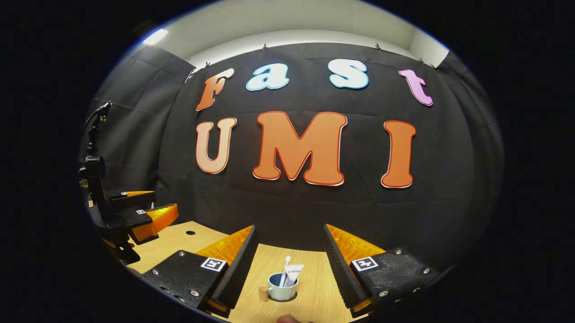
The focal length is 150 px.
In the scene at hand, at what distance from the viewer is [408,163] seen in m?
0.384

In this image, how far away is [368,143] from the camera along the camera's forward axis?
42.4cm

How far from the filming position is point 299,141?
18.82 inches

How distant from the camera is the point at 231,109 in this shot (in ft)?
1.908

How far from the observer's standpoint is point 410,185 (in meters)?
0.382

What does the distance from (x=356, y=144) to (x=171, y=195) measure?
983 millimetres

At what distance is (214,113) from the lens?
617 millimetres

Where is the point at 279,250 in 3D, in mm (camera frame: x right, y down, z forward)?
(-43, 429, 535)

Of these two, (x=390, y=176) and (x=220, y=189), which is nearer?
(x=390, y=176)

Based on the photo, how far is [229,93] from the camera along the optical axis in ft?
1.984

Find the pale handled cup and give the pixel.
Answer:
[281, 289]

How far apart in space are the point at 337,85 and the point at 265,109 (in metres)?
0.310

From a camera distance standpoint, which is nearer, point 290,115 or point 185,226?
point 290,115

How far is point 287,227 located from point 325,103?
21.94 inches

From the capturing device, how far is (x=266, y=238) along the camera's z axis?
55.6 cm

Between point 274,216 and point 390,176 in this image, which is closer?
point 390,176

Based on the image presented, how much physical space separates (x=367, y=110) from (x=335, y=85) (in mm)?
172

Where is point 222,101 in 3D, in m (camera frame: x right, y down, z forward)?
(-0.345, -0.371, 0.610)
